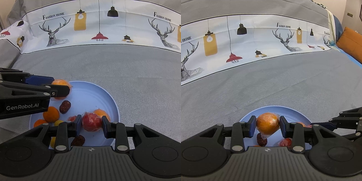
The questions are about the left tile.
Prompt: So which is further, the wrapped red fruit seen at x=91, y=122 or the light blue plate seen at x=106, y=96?
Response: light blue plate

Prompt: Along the viewing direction, how far away is the spot at pixel x=13, y=66 (cm)? Digits only.
Response: 40.5

Prompt: Tell me how far into the scene the spot at pixel x=27, y=108 sits, measured from the camera. (Unit: cm) Digits only.
Response: 8.3

Prompt: Please report the distance between the lens and the spot at pixel x=67, y=106. (Unit: cm) Digits only.
Response: 24.2

Prompt: Taking the spot at pixel x=26, y=94 as the closer one, how much farther is the spot at pixel x=110, y=77 (cm)? Digits only.
Response: 21.8

Prompt: Estimate the distance from the camera to the spot at pixel x=63, y=44. (Unit: cm) Digits only.
Response: 47.0

